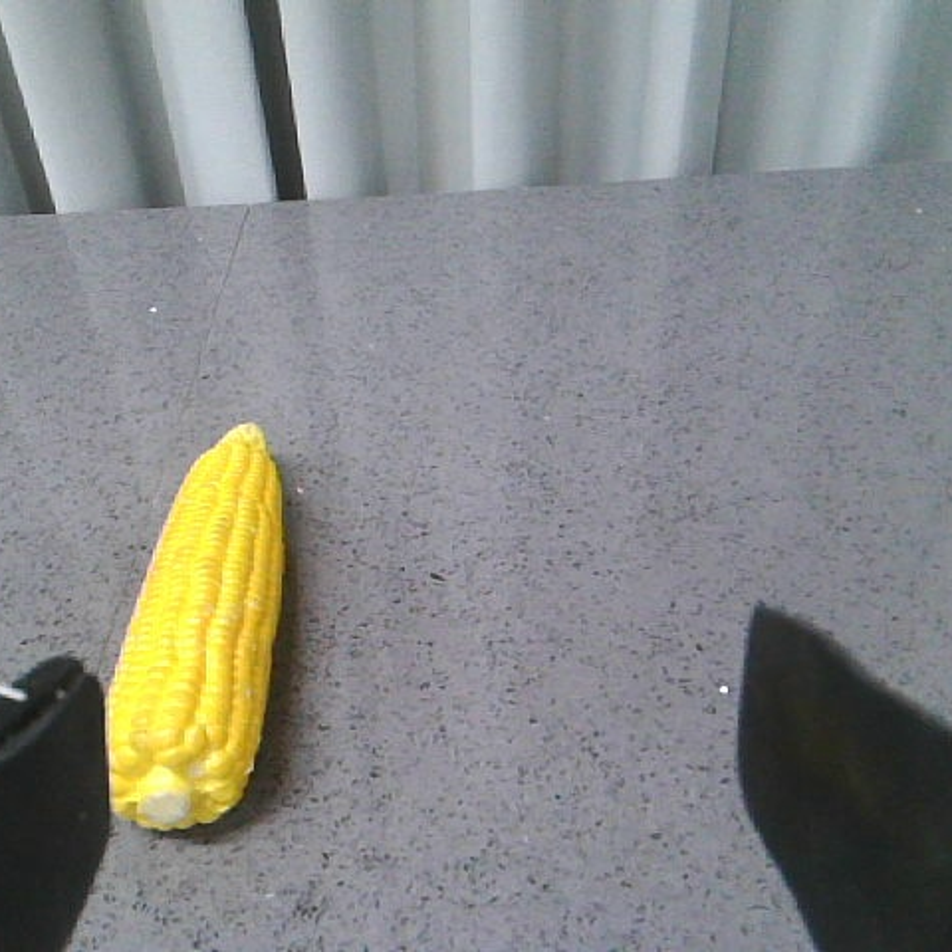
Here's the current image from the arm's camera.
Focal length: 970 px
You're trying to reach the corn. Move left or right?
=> left
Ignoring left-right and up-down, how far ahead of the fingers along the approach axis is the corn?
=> about 15.1 centimetres
